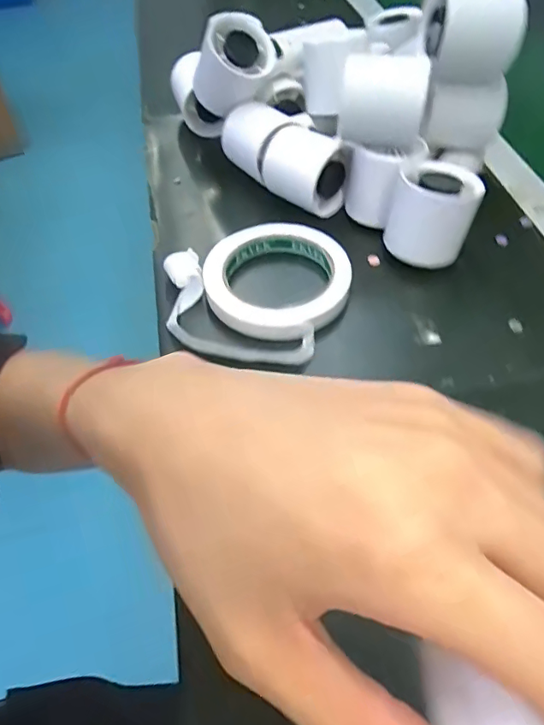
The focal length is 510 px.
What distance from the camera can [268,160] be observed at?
0.413 m

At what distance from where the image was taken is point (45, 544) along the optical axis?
41.9 centimetres

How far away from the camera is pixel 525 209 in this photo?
424 millimetres

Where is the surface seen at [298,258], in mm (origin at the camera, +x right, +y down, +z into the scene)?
(21, -80, 396)

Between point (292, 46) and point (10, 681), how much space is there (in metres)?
0.593

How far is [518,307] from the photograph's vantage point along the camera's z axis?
14.28 inches

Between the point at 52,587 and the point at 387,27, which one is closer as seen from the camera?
the point at 52,587

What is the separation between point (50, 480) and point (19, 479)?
0.072 feet

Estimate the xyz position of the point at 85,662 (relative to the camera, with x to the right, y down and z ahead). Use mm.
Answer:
(-165, 266, 454)

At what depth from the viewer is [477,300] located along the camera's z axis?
1.209 ft

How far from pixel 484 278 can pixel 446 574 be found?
1.076 feet

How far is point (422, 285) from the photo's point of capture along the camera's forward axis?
0.378 meters

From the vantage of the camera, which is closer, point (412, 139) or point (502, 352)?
point (502, 352)

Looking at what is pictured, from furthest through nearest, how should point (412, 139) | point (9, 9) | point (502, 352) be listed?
point (9, 9) → point (412, 139) → point (502, 352)

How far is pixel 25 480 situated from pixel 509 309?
14.96 inches

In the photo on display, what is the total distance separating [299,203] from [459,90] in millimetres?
143

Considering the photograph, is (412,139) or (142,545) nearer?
(412,139)

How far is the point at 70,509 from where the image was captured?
16.36 inches

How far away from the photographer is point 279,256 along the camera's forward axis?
1.319 feet

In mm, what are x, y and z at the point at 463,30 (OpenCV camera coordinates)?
(130, -225, 347)

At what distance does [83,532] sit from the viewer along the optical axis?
427 millimetres

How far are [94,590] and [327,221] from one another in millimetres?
372

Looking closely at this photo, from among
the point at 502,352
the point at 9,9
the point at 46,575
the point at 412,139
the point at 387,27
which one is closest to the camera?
the point at 502,352
